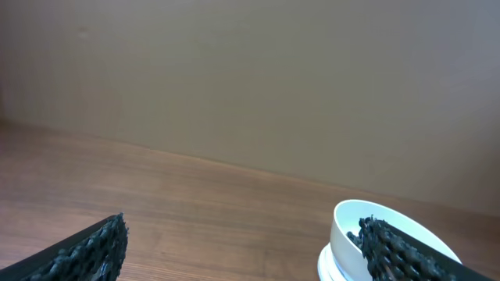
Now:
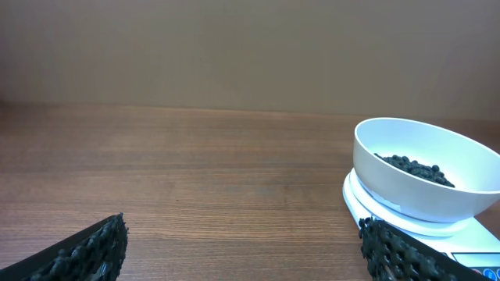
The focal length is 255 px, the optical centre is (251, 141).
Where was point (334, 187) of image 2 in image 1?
[310, 258]
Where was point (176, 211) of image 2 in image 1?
[160, 265]
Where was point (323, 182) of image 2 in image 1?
[300, 252]
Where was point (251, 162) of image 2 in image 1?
[236, 222]
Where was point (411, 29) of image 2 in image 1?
[390, 120]
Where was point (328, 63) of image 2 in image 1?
[317, 137]
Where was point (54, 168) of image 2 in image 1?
[45, 201]
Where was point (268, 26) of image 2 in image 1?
[269, 97]
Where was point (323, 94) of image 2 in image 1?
[309, 163]
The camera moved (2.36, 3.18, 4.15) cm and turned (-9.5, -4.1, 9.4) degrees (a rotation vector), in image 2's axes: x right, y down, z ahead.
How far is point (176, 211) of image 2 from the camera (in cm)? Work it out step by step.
Match in image 1: (160, 265)
Lens distortion: small
Corrected for the turn = (160, 265) rotated by (9.5, 4.1, -9.4) degrees = (201, 225)
Parallax in x = 201 - 176 = 25 px
Pixels from centre = 201 - 251 = -50 px
Depth = (focal length * move right - pixels from centre * move ahead) / parallax = (255 * 2.36 - (-50) * 4.15) / 25 = (601.8 - (-207.5)) / 25 = 809.3 / 25 = 32.4 cm
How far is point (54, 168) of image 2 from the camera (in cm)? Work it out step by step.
Match in image 1: (45, 201)
Lens distortion: small
Corrected for the turn = (45, 201) rotated by (9.5, 4.1, -9.4) degrees = (88, 184)
Parallax in x = 88 - 54 = 34 px
Pixels from centre = 88 - 251 = -163 px
Depth = (focal length * move right - pixels from centre * move ahead) / parallax = (255 * 2.36 - (-163) * 4.15) / 34 = (601.8 - (-676.45)) / 34 = 1278.25 / 34 = 37.6 cm
